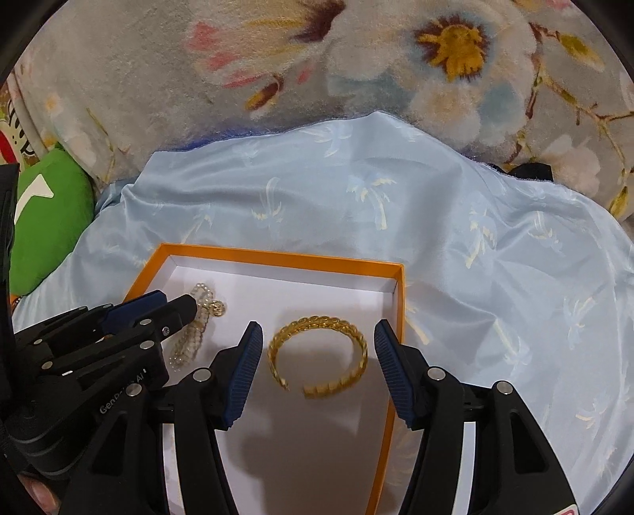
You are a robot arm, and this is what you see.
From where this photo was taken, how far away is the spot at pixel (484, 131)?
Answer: Approximately 19.3 cm.
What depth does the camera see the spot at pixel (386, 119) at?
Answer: The spot at pixel (386, 119) sits about 19.0 cm away.
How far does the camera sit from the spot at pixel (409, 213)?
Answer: 17.6 cm, roughly.
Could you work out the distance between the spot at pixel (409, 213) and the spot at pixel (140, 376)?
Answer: I'd say 19.3 cm.
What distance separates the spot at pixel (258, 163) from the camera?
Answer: It's 21.2 cm away.
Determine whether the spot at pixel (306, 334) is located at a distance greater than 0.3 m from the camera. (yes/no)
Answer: No
